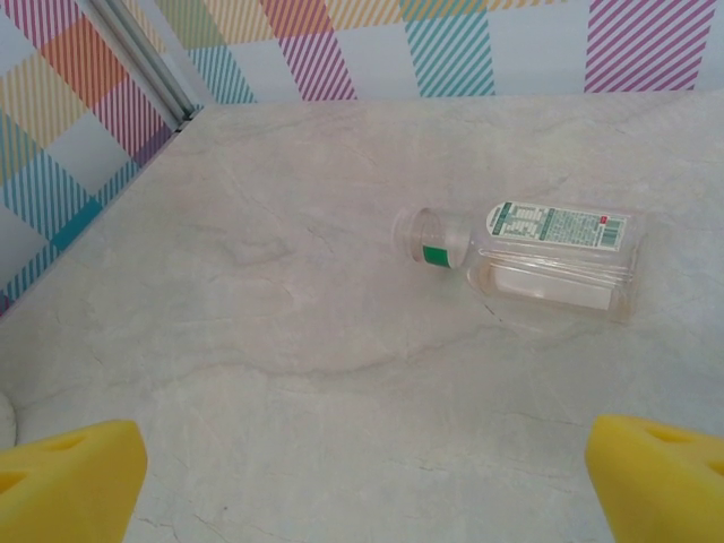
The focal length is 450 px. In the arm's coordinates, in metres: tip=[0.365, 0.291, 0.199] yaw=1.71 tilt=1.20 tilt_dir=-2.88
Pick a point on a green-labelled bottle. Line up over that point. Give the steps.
Green-labelled bottle: pixel (532, 255)
Going straight down, the gripper lands: below the picture
Offset right in the picture ≈ 0.066 m
Offset up in the picture ≈ 0.150 m
Picture right, in the arm's axes = (cos(yaw), sin(yaw)) = (cos(1.71), sin(1.71)) = (-0.139, 0.990)
Picture up, in the arm's axes = (-sin(yaw), cos(yaw)) = (-0.990, -0.139)
Move = offset right · picture right + offset up · picture up = 0.066 · (-0.139, 0.990) + 0.150 · (-0.990, -0.139) = (-0.158, 0.044) m
Goal = tip + move = (0.365, 0.291) + (-0.158, 0.044) = (0.207, 0.335) m
Length of the move = √((-0.158)² + 0.044²) = 0.164 m
Lined up before the move (within 0.02 m)? 0.164 ≥ 0.02, so no
